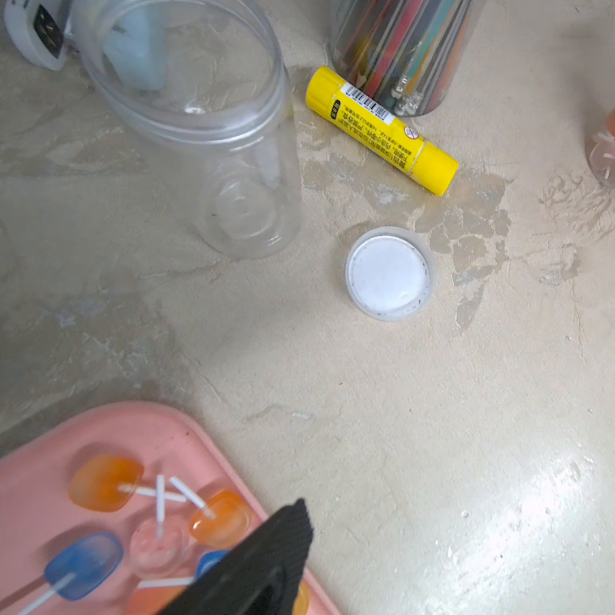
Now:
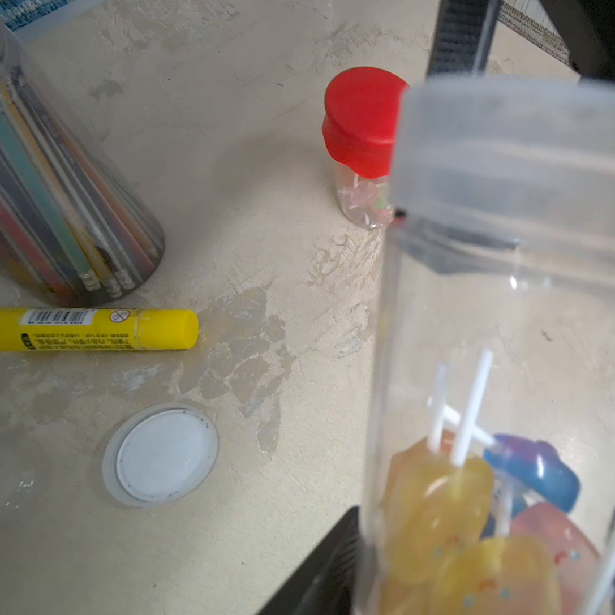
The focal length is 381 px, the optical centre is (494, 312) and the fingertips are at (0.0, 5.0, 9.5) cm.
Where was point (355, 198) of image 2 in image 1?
out of view
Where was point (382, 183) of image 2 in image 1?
out of view
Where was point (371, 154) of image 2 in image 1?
out of view
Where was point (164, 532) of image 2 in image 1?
[362, 342]
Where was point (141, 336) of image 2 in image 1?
[418, 162]
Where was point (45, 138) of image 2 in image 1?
out of view
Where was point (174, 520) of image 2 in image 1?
[373, 337]
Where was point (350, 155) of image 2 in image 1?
out of view
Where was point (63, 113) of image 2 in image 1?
out of view
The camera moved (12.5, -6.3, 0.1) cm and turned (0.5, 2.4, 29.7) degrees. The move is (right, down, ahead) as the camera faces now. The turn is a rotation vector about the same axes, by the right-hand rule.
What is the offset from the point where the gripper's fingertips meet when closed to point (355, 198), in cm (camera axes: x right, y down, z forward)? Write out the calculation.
Same point in image 1: out of view, so can't triangulate
Estimated depth ≈ 30.0 cm
Right of the camera ≈ -10.9 cm
Down from the camera ≈ -8.4 cm
From the fingertips = (right, down, depth) - fingertips = (-10.9, -8.4, 30.0) - (0.0, 5.0, 9.5) = (-10.9, -13.4, 20.5) cm
Between the fingers? no
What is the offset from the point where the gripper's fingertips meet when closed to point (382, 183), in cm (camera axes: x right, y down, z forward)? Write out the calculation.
Same point in image 1: out of view, so can't triangulate
Estimated depth ≈ 28.1 cm
Right of the camera ≈ -8.2 cm
Down from the camera ≈ -8.9 cm
From the fingertips = (right, down, depth) - fingertips = (-8.2, -8.9, 28.1) - (0.0, 5.0, 9.5) = (-8.2, -13.9, 18.6) cm
Between the fingers? no
